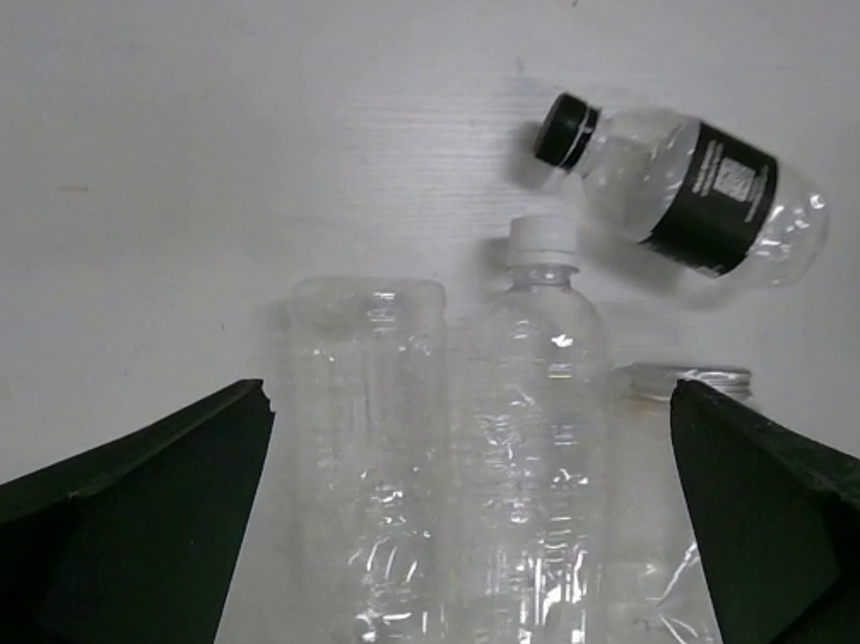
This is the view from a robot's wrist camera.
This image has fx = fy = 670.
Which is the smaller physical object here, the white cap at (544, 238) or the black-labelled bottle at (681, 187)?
white cap

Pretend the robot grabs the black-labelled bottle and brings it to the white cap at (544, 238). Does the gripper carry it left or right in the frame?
left

